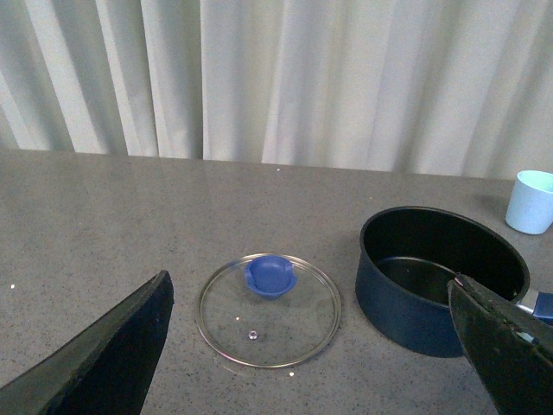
What's the depth of the point at (60, 320) in this frame? Spell it out. Answer: thirty-nine centimetres
Give the depth of the point at (245, 154) relative to the camera. Spell it out. Answer: seventy-six centimetres
Estimate the distance from the camera to the point at (130, 159). Spell it out. Answer: seventy-seven centimetres
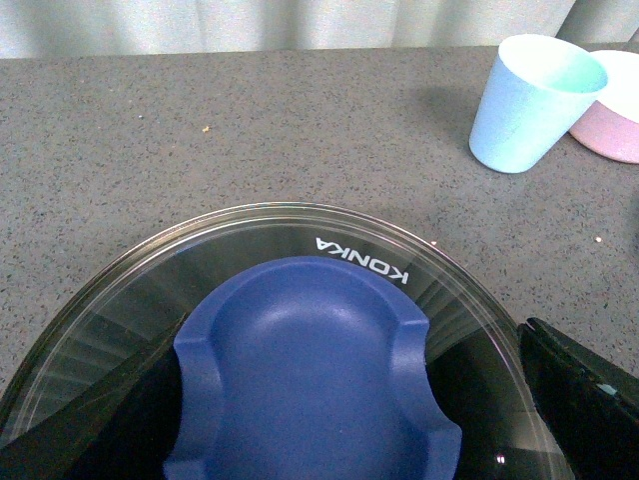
What's the depth of the point at (412, 88) in this frame? Spell it out. Answer: thirty-nine centimetres
Give the depth of the point at (367, 338) relative to the camera. Spell it out. Answer: nine centimetres
Estimate the distance from the camera to the point at (199, 312). Spell it out. Answer: nine centimetres
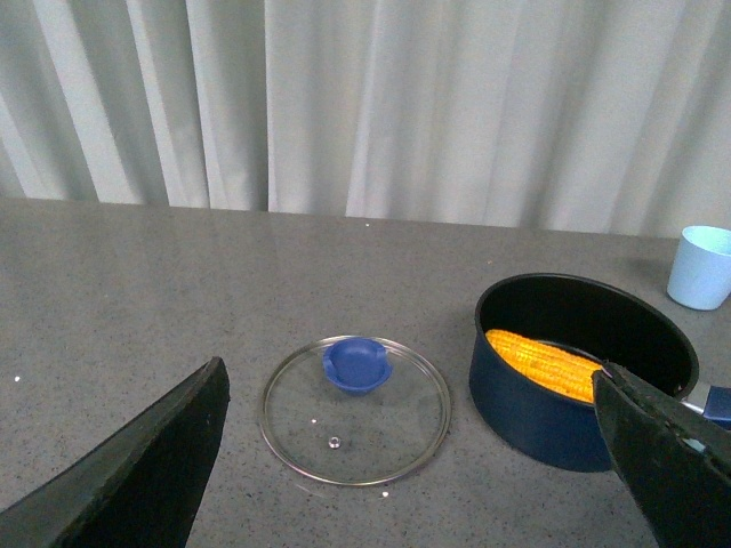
What's the depth of the point at (289, 339) in this frame? Spell it out. Answer: forty-nine centimetres
Give the depth of the point at (231, 105) relative to the camera. Spell it out. Answer: sixty-six centimetres
Estimate the distance from the camera to the point at (104, 214). Spell it out. Answer: seventy-six centimetres
